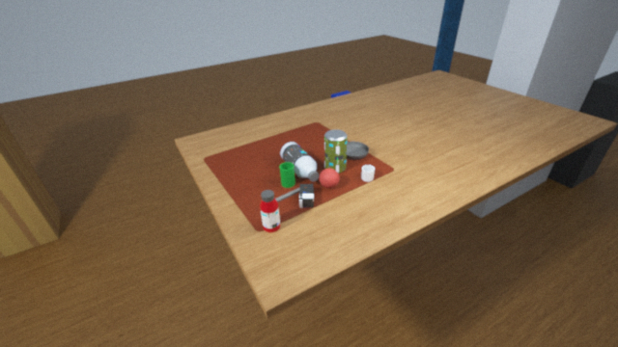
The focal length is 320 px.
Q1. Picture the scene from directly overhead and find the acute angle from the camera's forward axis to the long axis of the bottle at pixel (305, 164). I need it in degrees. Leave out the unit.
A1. 26

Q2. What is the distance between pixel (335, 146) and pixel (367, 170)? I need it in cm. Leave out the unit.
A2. 12.4

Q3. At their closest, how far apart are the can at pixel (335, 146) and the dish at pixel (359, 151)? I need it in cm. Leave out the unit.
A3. 2.8

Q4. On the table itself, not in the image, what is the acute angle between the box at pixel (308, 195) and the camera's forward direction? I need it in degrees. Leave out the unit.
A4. 2

